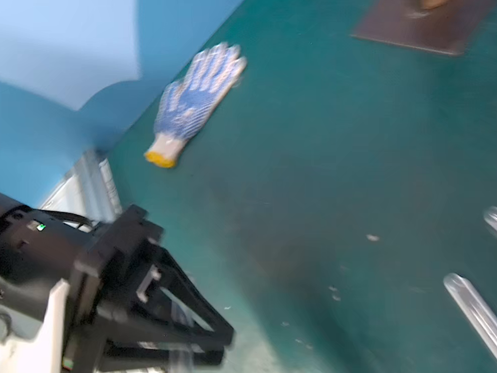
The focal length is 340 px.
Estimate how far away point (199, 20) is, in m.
0.62
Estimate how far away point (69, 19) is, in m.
0.55
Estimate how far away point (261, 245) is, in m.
0.38
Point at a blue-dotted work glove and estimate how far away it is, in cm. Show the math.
Position in the image: (191, 98)
Edges: (147, 158), (228, 46)
Span in the image = √((228 - 147)² + (158 - 46)²) = 138 px
Real span ≈ 22.5 cm
Depth = focal length × real span / span in the image = 340 × 22.5 / 138 = 55.4 cm
